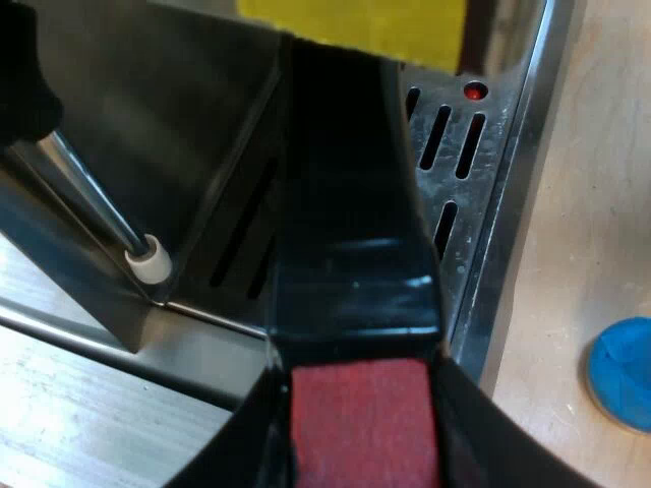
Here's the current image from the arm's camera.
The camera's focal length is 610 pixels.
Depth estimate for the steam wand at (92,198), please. 17.3 cm
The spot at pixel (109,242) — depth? 20.4 cm
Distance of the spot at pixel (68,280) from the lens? 19.4 cm
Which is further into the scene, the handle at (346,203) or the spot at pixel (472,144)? the spot at pixel (472,144)
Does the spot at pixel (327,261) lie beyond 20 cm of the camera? no
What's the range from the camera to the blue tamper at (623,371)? 26.0 cm
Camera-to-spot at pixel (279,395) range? 9.8 cm
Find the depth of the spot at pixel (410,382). 9.0 cm
